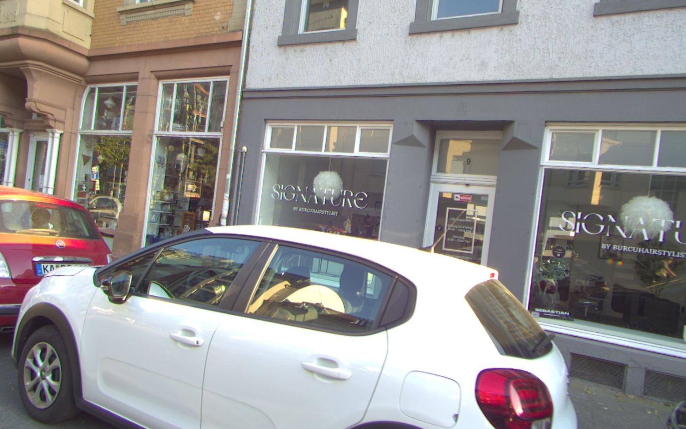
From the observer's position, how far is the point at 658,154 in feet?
17.0

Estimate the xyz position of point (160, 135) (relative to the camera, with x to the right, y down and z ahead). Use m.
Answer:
(-3.73, -1.54, 8.86)

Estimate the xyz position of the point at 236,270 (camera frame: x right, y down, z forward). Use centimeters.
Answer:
(-99, 51, 401)

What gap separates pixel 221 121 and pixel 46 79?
4290mm

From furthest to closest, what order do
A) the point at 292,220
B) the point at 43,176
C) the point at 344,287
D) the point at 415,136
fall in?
the point at 43,176, the point at 292,220, the point at 415,136, the point at 344,287

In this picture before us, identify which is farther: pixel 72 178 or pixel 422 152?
pixel 72 178

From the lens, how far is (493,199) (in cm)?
638

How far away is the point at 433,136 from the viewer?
6.61 meters

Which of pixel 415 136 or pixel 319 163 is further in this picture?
pixel 319 163

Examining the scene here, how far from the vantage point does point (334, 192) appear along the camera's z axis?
699 centimetres

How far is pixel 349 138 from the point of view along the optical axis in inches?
281

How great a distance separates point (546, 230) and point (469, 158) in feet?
5.12

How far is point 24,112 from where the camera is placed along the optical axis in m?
10.5

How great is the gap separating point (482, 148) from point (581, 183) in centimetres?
403

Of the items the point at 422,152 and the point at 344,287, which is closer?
the point at 344,287

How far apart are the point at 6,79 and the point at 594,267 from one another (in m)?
14.1

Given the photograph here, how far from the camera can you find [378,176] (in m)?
12.2

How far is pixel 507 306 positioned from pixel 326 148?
4.98 m

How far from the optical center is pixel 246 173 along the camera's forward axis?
7.64 m

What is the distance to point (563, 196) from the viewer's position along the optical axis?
10.3 meters

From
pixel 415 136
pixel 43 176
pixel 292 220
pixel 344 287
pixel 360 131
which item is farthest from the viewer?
pixel 43 176

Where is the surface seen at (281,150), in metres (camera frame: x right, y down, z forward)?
(-1.05, -1.05, 7.44)

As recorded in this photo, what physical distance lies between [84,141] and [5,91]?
2.12 metres
